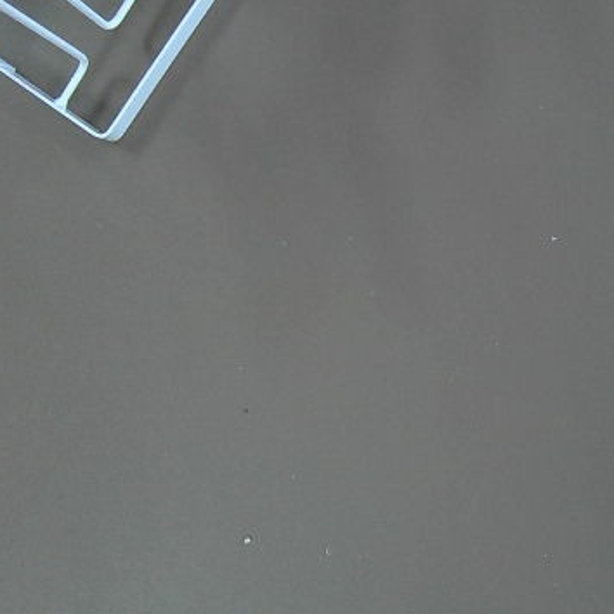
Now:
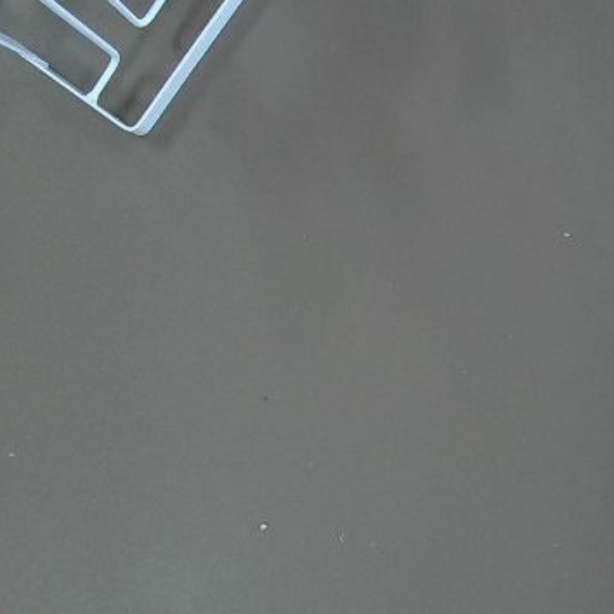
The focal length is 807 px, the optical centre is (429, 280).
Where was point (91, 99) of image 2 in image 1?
[59, 105]
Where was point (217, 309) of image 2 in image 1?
[195, 320]
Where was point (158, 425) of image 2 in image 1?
[138, 439]
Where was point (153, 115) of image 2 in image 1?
[125, 120]
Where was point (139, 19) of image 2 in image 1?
[107, 22]
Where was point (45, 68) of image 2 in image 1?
[12, 74]
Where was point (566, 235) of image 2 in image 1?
[552, 238]
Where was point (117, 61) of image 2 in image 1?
[85, 66]
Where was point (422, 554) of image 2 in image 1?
[409, 565]
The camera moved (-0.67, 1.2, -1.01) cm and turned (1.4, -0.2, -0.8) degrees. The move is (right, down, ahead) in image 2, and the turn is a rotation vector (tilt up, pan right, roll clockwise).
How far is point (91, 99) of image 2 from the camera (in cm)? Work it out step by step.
Same point in image 1: (59, 105)
Lens distortion: small
Without the rotation = (59, 105) rotated by (-1.4, 0.2, 0.8) degrees = (67, 121)
Disparity in x = 67 - 91 = -24 px
Pixels from centre = 67 - 429 = -362 px
Depth = (focal length · move right - pixels from centre · move ahead) / disparity = (807 · (-0.67) - (-362) · (-1.01)) / (-24) = (-540.69 - 365.62) / (-24) = -906.31 / (-24) = 37.8 cm
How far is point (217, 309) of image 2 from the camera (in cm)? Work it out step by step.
Same point in image 1: (195, 320)
Lens distortion: small
Without the rotation = (195, 320) rotated by (-1.4, 0.2, 0.8) degrees = (197, 336)
Disparity in y = 336 - 309 = 27 px
Pixels from centre = 336 - 280 = 56 px
Depth = (focal length · move down - pixels from centre · move ahead) / disparity = (807 · 1.2 - 56 · (-1.01)) / 27 = (968.4 - (-56.56)) / 27 = 1024.96 / 27 = 38.0 cm
